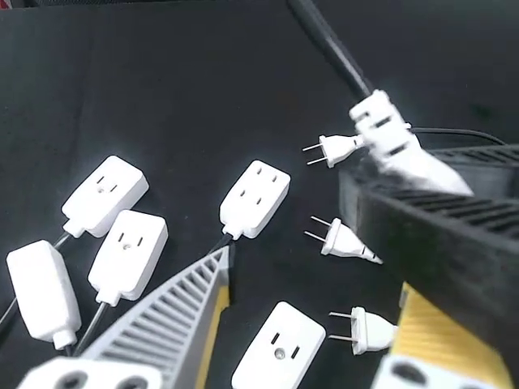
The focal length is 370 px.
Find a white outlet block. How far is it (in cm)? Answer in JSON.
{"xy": [276, 361], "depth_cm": 19.2}
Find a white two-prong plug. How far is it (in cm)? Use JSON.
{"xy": [374, 332], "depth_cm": 21.5}
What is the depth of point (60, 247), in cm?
23.4
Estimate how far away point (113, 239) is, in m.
0.224
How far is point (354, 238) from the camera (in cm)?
25.0
